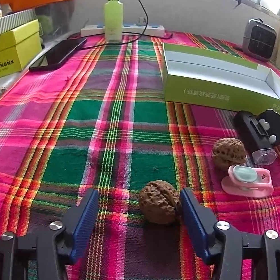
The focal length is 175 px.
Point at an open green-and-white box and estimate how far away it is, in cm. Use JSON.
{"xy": [224, 87], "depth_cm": 17.7}
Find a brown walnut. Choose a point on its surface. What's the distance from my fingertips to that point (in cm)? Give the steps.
Where the fingertips would meet: pixel (138, 192), depth ≈ 13.1 cm
Brown walnut: pixel (159, 202), depth ≈ 10.9 cm
Forward = object depth - fingertip depth = 10.9 - 13.1 = -2.2 cm
Right of the fingertips ≈ 1.4 cm
Down from the fingertips ≈ 0.2 cm
Straight-line distance = √(forward² + right² + down²) = √((-2.2)² + 1.4² + 0.2²) = 2.6 cm
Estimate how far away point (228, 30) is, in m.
0.55
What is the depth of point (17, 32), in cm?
23.3
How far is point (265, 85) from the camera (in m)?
0.28
